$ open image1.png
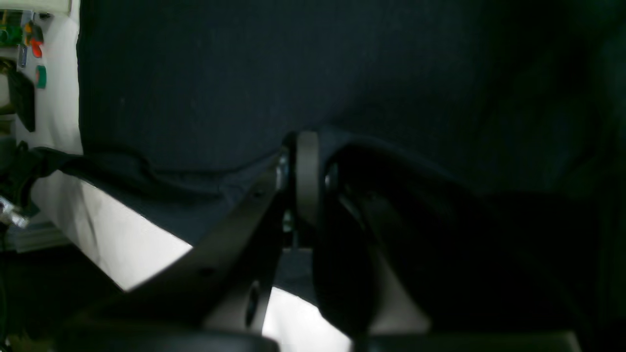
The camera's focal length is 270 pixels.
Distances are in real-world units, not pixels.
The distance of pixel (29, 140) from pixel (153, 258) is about 79 cm.
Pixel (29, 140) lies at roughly 78 cm from the camera.
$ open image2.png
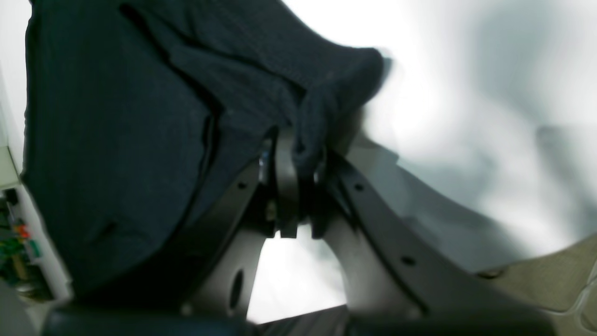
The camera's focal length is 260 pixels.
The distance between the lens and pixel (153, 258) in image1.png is 35 cm.
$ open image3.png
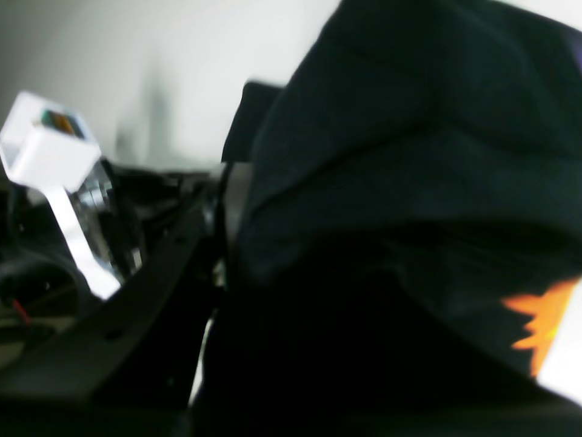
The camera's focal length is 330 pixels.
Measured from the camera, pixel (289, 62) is 28 cm away.
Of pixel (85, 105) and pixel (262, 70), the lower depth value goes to pixel (262, 70).
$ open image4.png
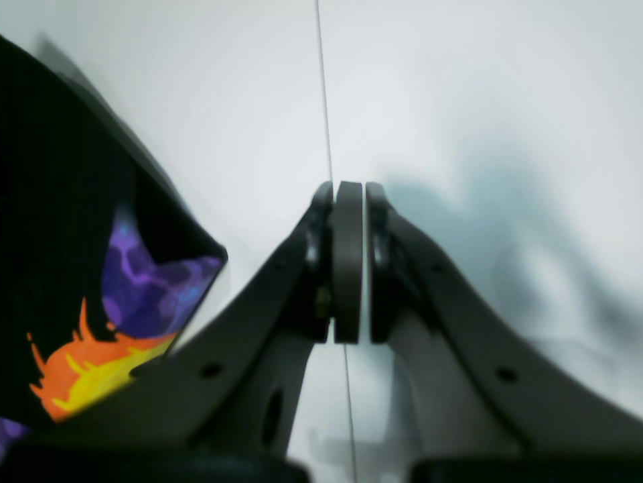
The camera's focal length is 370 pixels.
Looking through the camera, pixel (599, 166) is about 14 cm away.
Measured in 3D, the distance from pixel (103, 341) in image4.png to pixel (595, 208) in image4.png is 27 cm.
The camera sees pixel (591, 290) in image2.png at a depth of 63 cm.
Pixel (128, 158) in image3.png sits 33 cm from the camera.
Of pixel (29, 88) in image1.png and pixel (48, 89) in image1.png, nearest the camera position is pixel (48, 89) in image1.png.
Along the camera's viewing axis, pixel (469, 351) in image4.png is 6 cm out.
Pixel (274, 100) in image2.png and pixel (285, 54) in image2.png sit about 2 cm from each other.
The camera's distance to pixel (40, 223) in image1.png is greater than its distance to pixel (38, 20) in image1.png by 11 cm.
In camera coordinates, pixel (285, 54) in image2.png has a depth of 13 cm.
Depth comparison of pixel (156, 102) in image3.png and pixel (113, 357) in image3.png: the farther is pixel (156, 102) in image3.png.
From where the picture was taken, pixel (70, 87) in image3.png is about 39 cm away.
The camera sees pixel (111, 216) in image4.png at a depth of 24 cm.
